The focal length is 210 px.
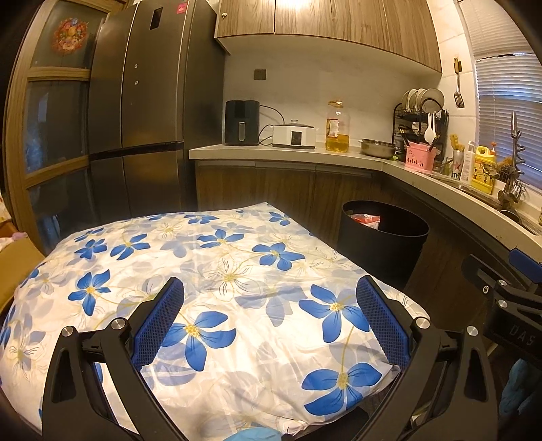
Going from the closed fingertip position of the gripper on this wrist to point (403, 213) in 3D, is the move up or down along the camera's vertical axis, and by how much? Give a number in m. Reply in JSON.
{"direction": "up", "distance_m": 0.059}

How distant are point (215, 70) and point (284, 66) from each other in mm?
511

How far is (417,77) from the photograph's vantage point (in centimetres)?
106.3

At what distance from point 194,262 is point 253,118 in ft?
3.75

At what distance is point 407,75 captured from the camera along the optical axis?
1103 mm

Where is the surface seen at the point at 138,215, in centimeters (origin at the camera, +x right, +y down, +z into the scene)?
(-74.8, -3.4, 102.1)

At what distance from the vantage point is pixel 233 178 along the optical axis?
3.419 ft

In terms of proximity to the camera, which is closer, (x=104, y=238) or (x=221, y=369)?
(x=221, y=369)

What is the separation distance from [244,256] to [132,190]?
933 mm

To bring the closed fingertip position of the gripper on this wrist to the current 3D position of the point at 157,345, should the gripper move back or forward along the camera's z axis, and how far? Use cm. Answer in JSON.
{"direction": "back", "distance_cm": 5.8}

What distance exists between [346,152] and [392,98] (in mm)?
697

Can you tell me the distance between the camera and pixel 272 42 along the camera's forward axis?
1.00 meters

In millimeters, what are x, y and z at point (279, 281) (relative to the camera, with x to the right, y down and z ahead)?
(16, 98, 336)

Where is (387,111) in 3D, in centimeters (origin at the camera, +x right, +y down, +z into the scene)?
(92.4, -86.3, 128.6)

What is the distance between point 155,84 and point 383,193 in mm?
1263

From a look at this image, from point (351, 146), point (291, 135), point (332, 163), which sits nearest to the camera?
point (332, 163)

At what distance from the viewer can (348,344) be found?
0.23 metres

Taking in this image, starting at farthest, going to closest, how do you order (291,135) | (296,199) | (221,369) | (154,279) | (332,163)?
(291,135), (296,199), (332,163), (154,279), (221,369)

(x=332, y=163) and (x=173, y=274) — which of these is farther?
(x=332, y=163)

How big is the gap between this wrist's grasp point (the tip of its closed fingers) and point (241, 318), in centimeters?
17.0

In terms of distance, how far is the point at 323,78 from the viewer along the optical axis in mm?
1251

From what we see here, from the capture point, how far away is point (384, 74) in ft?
3.80

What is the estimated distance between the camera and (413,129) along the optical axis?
1045mm

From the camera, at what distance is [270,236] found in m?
0.50

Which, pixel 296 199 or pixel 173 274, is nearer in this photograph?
pixel 173 274

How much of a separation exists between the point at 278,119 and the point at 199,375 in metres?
1.53

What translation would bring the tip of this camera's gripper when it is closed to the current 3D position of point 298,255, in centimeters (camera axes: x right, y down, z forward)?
(5.8, 3.3, 28.3)
